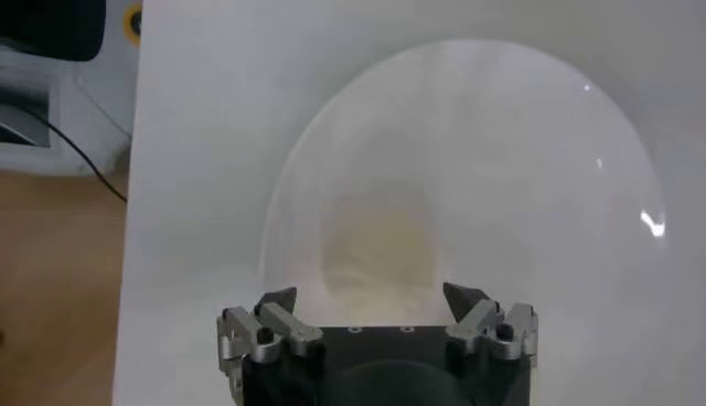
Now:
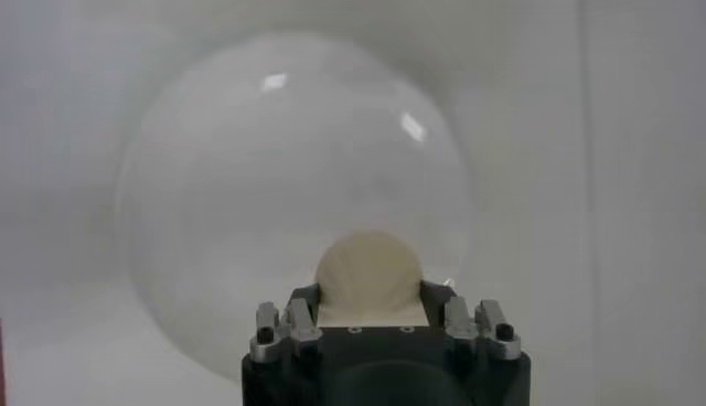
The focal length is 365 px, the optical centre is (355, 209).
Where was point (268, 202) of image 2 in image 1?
[426, 239]
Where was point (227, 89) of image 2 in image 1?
[406, 98]
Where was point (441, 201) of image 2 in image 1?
[628, 264]
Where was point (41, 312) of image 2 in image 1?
[160, 335]
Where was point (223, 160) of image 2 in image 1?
[384, 182]
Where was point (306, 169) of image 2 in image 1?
[474, 204]
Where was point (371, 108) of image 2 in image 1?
[563, 140]
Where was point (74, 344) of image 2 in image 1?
[190, 378]
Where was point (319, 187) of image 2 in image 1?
[486, 227]
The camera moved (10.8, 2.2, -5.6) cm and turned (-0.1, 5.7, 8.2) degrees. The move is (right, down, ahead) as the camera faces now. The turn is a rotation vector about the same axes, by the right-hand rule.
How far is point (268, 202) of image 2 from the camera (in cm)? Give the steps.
Match in image 1: (426, 239)
Lens distortion: small
Without the rotation = (426, 239) rotated by (0.1, -5.7, -8.2) degrees = (392, 230)
Shift in x = 392 - 268 = 124 px
Pixels from centre = 392 - 355 = 37 px
Depth = (focal length * move right - pixels from centre * move ahead) / shift = (365 * 10.8 - 37 * (-5.6)) / 124 = (3942 - (-207.2)) / 124 = 4149.2 / 124 = 33.5 cm
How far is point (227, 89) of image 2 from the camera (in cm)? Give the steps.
Match in image 1: (406, 98)
Lens distortion: small
Without the rotation = (406, 98) rotated by (0.1, -5.7, -8.2) degrees = (353, 95)
Shift in x = 353 - 227 = 126 px
Pixels from centre = 353 - 355 = -2 px
Depth = (focal length * move right - pixels from centre * move ahead) / shift = (365 * 10.8 - (-2) * (-5.6)) / 126 = (3942 - 11.2) / 126 = 3930.8 / 126 = 31.2 cm
